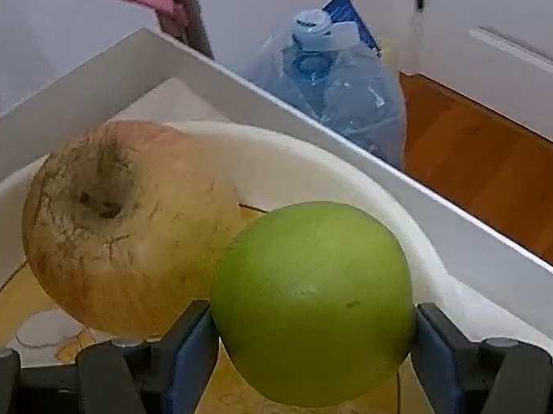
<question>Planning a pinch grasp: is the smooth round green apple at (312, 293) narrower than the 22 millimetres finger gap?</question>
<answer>No</answer>
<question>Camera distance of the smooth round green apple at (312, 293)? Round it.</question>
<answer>0.12 metres, roughly.</answer>
